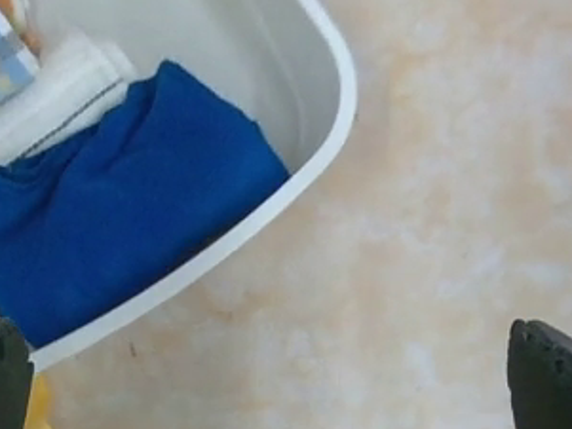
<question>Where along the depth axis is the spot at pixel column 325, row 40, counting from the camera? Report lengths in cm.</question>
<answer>It's 41.8 centimetres away.</answer>
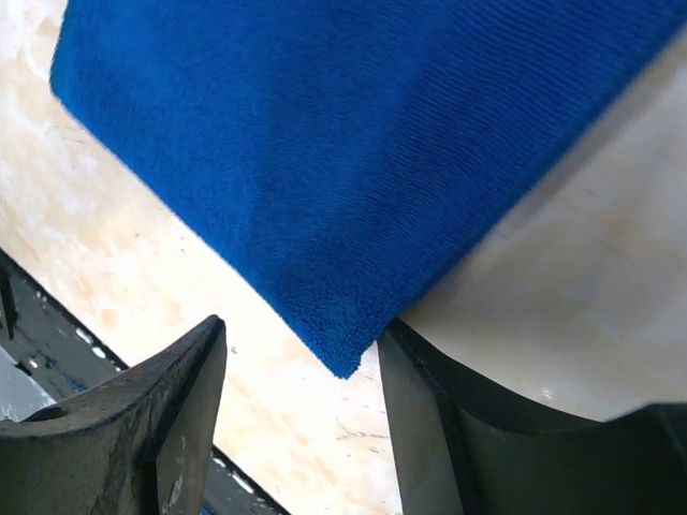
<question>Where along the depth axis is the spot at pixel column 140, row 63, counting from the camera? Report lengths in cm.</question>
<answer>It's 15.3 centimetres away.</answer>
